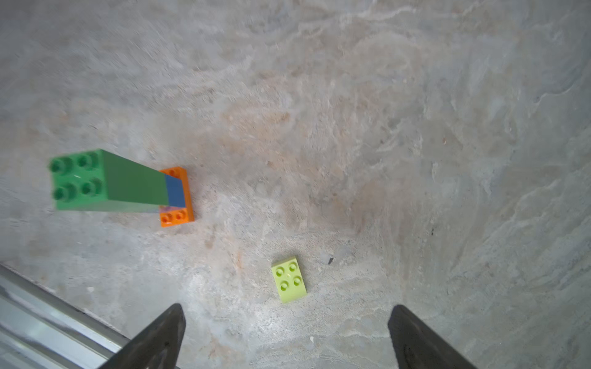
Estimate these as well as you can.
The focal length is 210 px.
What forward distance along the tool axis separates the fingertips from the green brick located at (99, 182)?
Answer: 5.7 cm
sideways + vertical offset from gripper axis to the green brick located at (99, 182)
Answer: 12.1 cm to the left and 3.5 cm up
